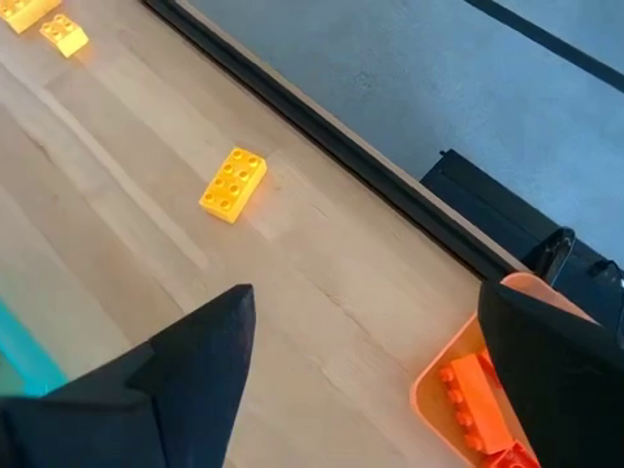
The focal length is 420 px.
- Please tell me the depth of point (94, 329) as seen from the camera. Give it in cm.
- 36.3 cm
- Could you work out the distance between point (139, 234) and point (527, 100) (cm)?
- 141.0 cm
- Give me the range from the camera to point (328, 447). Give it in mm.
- 319 mm
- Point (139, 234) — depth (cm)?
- 39.2 cm
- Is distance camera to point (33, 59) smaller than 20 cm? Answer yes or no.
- No
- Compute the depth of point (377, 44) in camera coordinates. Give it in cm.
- 150.8 cm
